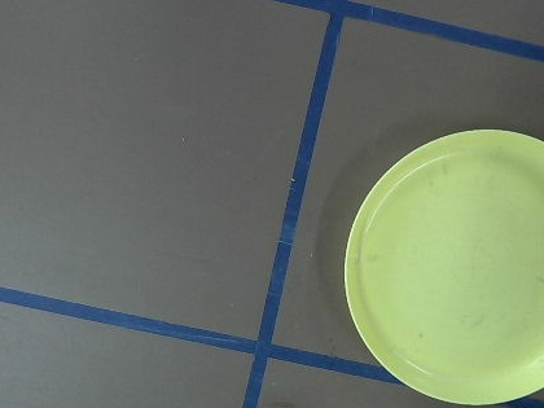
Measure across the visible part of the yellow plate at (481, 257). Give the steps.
Physical span ≈ 18.5 cm
Opposite edges: (481, 130), (481, 403)
Span in pixels = 403 - 130 = 273 px
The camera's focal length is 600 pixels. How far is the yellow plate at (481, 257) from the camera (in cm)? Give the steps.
Distance = focal length * physical span / span in pixels = 600 * 18.5 / 273 = 40.7 cm
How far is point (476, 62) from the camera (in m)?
0.402
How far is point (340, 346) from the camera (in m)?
0.421
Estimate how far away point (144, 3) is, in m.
0.395
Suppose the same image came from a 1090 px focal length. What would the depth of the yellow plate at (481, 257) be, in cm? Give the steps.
Distance = focal length * physical span / span in pixels = 1090 * 18.5 / 273 = 73.9 cm
